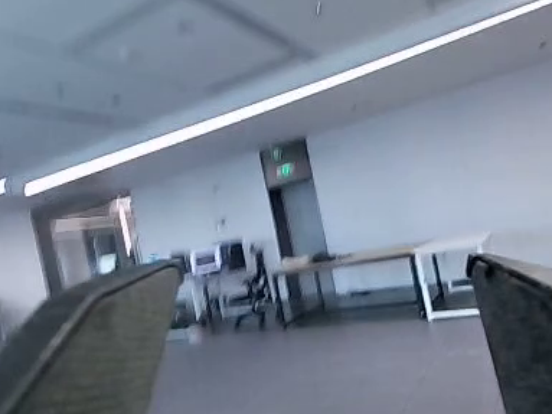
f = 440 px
camera-to-surface at (90, 370) distance ... 7.0 cm
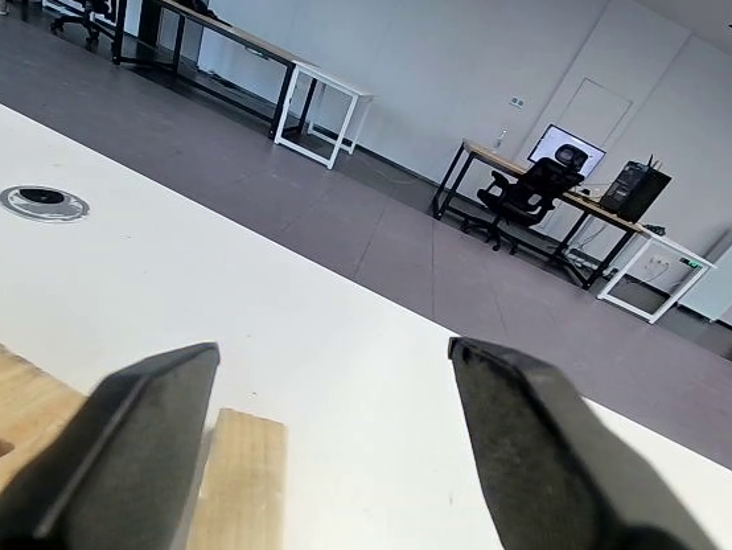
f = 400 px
camera-to-surface at (173, 213) distance ... 37.6 cm
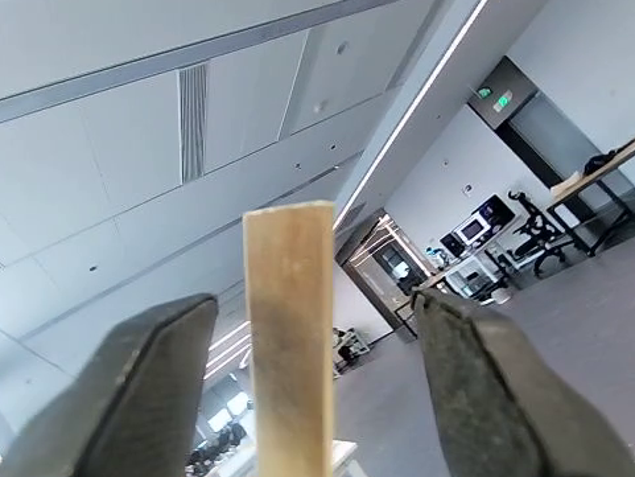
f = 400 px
camera-to-surface at (296, 282) distance ... 10.1 cm
